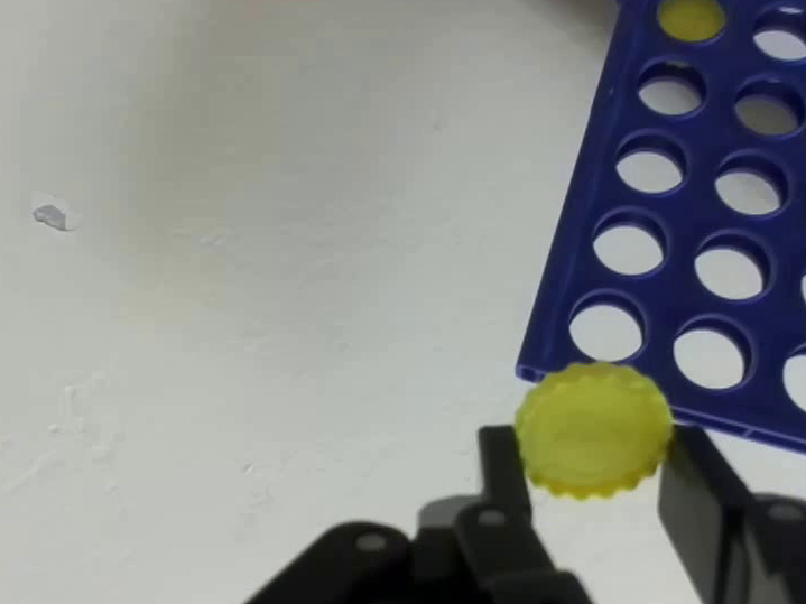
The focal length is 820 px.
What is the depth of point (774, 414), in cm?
25.6
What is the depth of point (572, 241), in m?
0.28
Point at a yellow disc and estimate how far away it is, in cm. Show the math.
Position in the image: (593, 416)
Edges: (516, 430), (670, 430)
Size in pixels = 670 − 516 = 154 px
Actual size ≈ 3.0 cm
Depth = focal length × actual size ÷ size in pixels = 820 × 3.0 ÷ 154 = 16.0 cm
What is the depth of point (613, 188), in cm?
28.4
